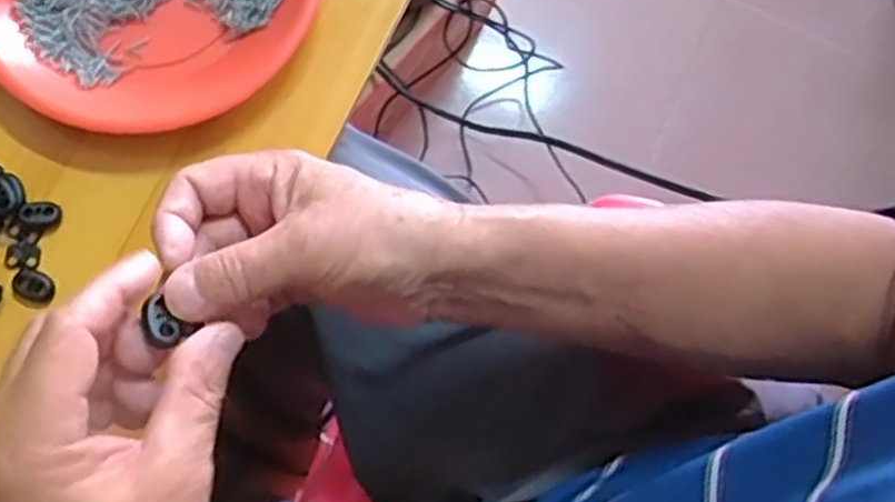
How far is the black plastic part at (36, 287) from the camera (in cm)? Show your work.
Endpoints: (11, 287), (55, 287)
Physical size ≈ 2.3 cm
Size in pixels = 55 - 11 = 44 px
Focal length ≈ 800 px
Depth = focal length × physical size / size in pixels = 800 × 2.3 / 44 = 41.8 cm
